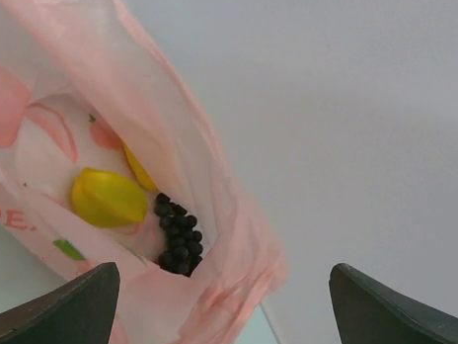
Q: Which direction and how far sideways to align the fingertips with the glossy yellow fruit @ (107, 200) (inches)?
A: Left 4.8 inches
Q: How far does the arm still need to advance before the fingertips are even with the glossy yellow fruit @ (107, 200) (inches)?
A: About 7.5 inches
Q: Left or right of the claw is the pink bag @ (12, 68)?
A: Left
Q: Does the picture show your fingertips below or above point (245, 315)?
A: Above
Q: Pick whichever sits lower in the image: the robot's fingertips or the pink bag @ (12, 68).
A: The robot's fingertips
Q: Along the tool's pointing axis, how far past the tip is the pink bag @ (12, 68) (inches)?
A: About 9.7 inches
